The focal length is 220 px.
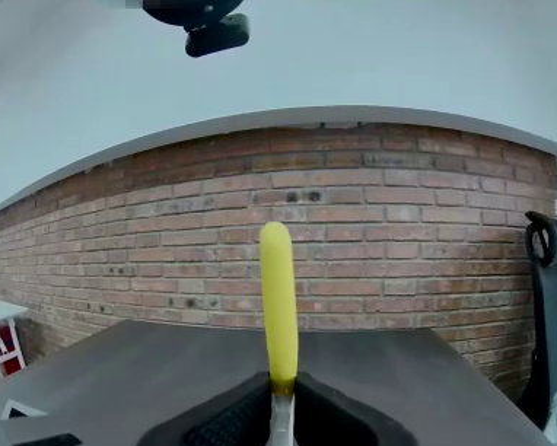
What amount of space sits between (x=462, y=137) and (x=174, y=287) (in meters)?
1.185

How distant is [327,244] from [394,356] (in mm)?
386

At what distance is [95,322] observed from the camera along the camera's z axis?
830mm

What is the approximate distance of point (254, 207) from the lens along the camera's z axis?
0.734 m

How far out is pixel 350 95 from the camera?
1.855 feet

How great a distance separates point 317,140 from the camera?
715mm

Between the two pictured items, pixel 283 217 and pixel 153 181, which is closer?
pixel 283 217

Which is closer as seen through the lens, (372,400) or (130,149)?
(372,400)

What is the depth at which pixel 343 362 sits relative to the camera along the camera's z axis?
46.7 centimetres

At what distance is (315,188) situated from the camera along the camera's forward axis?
0.705 meters

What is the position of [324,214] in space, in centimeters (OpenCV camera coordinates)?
(14.5, -2.7, 69.5)

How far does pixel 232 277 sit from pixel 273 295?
2.209ft

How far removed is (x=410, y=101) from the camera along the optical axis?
537mm

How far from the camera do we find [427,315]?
60.9cm

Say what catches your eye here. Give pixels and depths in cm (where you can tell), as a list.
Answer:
- handle (277, 298): 9.1 cm
- table (427, 398): 28.8 cm
- office chair (548, 319)

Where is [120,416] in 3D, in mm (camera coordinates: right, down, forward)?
(-312, 349, 266)

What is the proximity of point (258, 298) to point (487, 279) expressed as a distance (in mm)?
829

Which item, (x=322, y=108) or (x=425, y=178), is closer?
(x=322, y=108)
